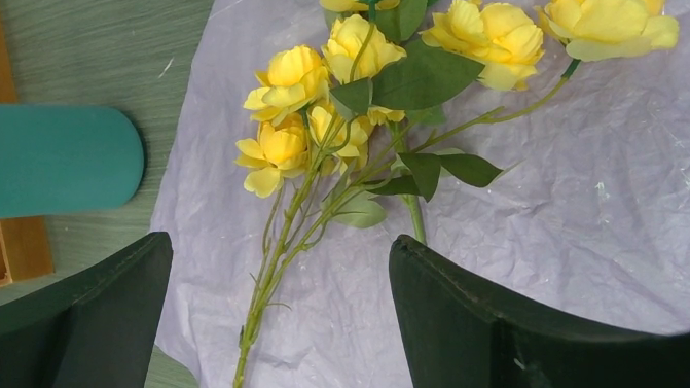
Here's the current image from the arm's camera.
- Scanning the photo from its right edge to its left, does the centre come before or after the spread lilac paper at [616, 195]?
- after
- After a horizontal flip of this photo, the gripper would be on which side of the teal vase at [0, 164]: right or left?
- left
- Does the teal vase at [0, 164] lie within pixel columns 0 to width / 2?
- yes
